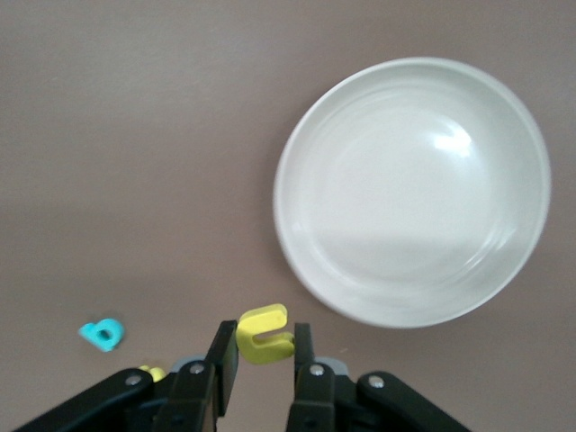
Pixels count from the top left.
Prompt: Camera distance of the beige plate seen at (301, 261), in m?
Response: about 0.268 m

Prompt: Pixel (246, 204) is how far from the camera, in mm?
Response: about 286 mm

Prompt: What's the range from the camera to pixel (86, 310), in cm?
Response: about 30.8 cm

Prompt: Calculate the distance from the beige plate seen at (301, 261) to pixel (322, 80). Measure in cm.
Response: about 14.0 cm

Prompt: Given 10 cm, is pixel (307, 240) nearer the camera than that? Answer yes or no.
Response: no

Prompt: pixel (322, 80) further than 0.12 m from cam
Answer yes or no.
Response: yes

